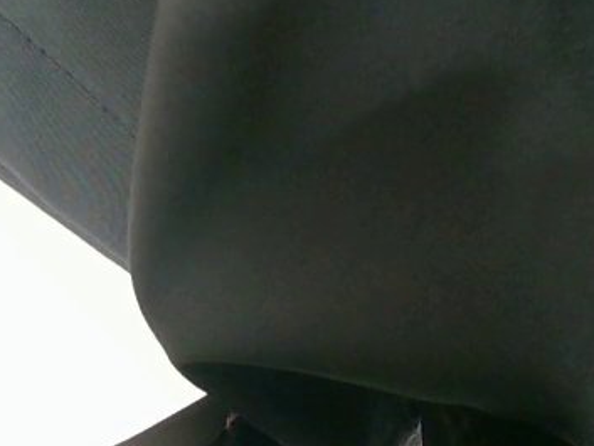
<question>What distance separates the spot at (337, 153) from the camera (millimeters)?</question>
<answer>89</answer>
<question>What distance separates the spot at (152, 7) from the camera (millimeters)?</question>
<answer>95</answer>
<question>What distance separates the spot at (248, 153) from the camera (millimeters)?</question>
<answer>89</answer>
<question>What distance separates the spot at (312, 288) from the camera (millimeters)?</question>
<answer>92</answer>
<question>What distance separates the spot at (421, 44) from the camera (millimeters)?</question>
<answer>83</answer>
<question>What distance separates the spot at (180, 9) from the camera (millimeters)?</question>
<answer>86</answer>
